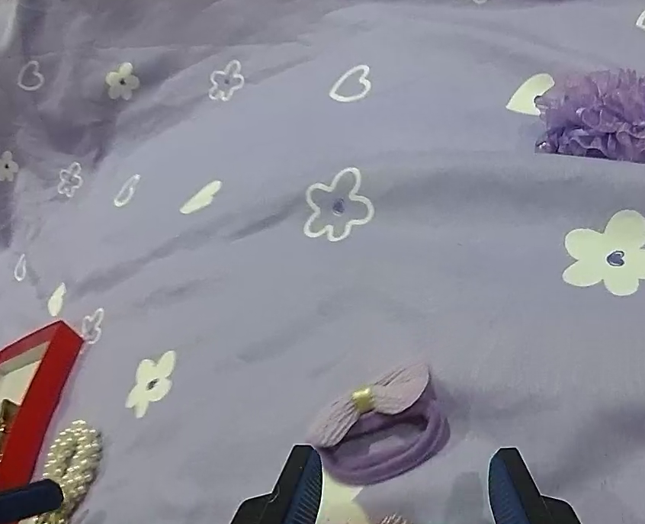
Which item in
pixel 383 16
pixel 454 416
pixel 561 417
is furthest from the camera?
pixel 383 16

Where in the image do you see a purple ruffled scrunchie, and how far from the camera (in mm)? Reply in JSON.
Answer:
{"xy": [620, 120], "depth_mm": 172}

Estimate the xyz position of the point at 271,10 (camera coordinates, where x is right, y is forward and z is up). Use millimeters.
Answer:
(-58, 407, 244)

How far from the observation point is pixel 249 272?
0.867ft

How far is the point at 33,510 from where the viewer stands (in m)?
0.19

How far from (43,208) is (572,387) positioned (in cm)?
61.0

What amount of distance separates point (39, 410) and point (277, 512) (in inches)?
11.96

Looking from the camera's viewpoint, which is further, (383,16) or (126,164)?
(126,164)

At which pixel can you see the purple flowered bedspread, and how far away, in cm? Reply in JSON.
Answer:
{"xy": [465, 270], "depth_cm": 19.0}

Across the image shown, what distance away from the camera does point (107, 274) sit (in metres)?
0.39

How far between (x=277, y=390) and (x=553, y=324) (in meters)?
0.12

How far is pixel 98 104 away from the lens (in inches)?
19.02

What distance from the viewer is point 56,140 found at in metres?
0.51

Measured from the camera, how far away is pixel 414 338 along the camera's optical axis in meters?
0.18

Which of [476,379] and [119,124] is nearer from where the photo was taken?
[476,379]

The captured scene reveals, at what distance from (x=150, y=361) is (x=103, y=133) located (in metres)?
0.35

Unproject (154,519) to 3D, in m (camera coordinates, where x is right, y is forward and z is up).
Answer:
(-0.084, 0.187, -0.116)

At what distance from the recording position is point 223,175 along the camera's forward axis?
35.9 centimetres

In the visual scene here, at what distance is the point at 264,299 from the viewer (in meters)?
0.24

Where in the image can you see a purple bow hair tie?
(384,424)
